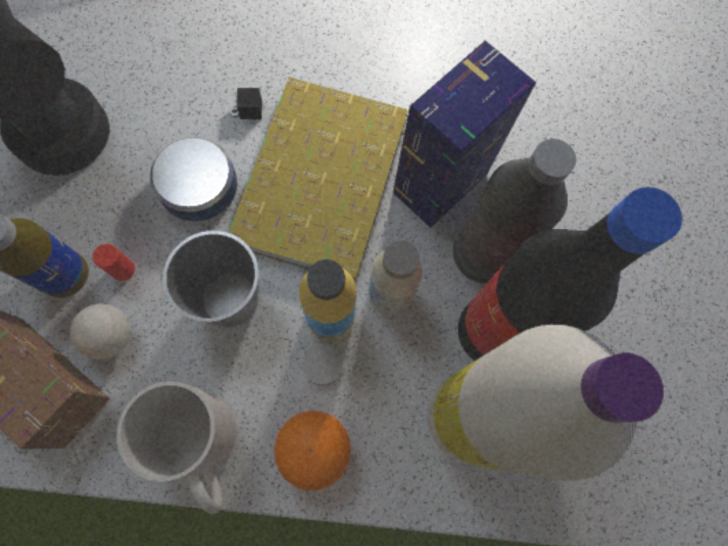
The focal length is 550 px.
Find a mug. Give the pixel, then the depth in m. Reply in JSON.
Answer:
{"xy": [178, 438], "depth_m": 0.520}

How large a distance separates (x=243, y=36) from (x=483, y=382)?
525mm

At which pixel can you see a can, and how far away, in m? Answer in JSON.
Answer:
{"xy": [193, 179], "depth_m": 0.566}

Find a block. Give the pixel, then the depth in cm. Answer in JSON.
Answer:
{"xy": [248, 103], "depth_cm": 60.6}

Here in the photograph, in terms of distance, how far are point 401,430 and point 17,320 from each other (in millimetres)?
386

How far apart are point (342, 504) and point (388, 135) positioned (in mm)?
380

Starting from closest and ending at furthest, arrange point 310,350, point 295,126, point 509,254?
point 509,254, point 310,350, point 295,126

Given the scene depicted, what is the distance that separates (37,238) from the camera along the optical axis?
0.48 m

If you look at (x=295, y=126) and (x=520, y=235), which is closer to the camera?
(x=520, y=235)

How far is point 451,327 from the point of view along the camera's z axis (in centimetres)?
56.5

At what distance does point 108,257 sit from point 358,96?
12.29 inches

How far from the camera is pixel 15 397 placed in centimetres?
45.8

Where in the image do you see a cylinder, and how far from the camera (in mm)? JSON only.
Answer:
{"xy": [113, 262], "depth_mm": 524}

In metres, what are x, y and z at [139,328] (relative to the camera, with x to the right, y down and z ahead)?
(-0.227, 0.056, 0.553)

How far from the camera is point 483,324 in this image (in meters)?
0.47

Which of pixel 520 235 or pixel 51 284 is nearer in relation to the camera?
pixel 520 235

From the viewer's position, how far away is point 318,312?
0.46 m

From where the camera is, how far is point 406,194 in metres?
0.58

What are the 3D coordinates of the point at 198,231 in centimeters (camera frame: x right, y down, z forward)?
(-17.6, -4.4, 58.6)

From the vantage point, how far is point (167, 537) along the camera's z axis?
1.21 metres

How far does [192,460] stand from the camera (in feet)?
1.69
